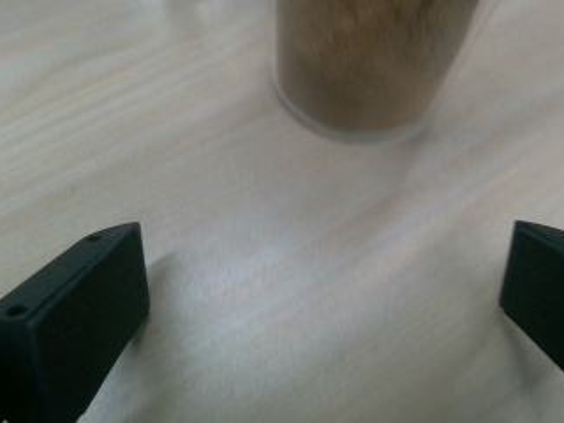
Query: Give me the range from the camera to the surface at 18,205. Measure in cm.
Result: 10.6 cm
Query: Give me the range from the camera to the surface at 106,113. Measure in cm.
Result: 12.0 cm
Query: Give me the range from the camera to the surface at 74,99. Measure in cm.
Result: 12.2 cm
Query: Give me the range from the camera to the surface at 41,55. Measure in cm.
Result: 12.9 cm
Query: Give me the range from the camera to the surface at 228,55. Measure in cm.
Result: 13.2 cm
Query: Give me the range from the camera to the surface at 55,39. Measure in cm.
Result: 13.2 cm
